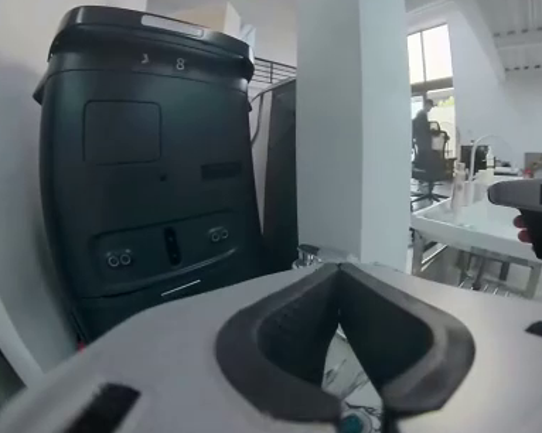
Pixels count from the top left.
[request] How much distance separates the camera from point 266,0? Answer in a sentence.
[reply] I'd say 413.9 cm.
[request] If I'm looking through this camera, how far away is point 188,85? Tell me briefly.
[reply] Approximately 44.6 cm.
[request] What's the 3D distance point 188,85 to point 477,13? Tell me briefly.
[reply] roughly 300.9 cm
